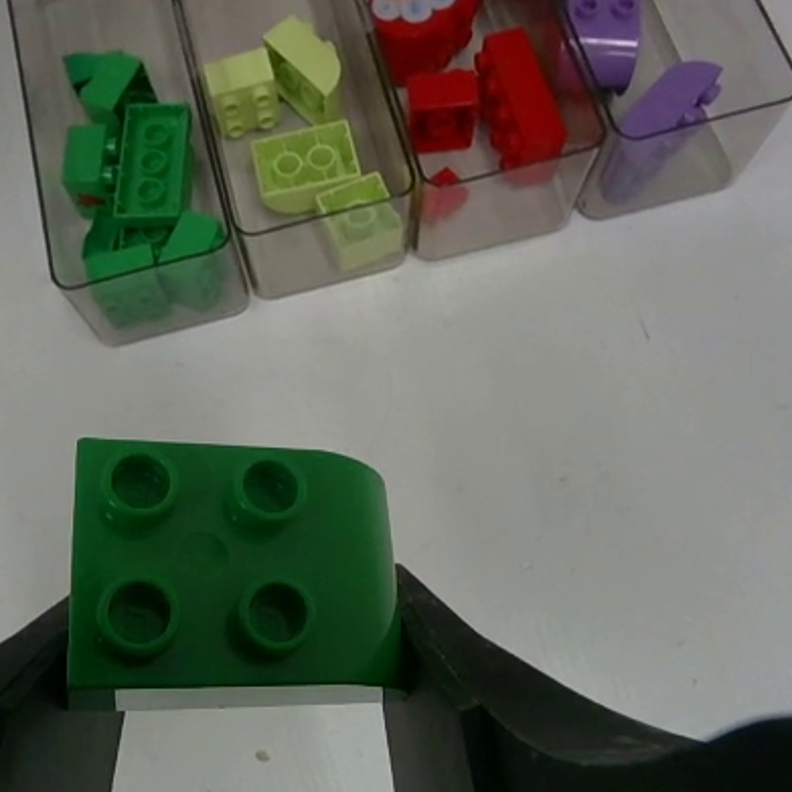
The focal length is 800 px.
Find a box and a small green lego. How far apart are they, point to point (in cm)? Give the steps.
Box: pixel (132, 294), depth ~ 34.4 cm
Small green lego: pixel (300, 163), depth ~ 37.3 cm
Difference across the image ~ 10.0 cm
Depth difference = 37.3 - 34.4 = 2.9 cm
Straight-line distance = sqrt(difference across the image**2 + depth difference**2) = sqrt(10.0**2 + 2.9**2) = 10.4 cm
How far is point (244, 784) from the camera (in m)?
0.328
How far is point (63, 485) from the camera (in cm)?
37.1
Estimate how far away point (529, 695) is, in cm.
8.5
